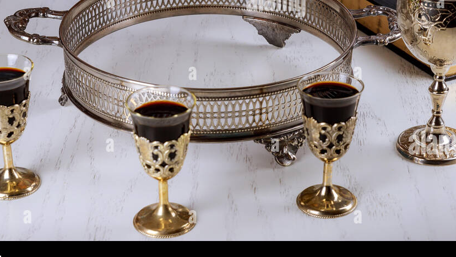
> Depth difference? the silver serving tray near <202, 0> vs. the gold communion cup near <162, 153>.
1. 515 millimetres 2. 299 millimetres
2
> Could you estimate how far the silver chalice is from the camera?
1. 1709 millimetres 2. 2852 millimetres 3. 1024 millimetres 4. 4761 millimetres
3
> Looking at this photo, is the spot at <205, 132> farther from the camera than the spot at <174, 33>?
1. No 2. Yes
1
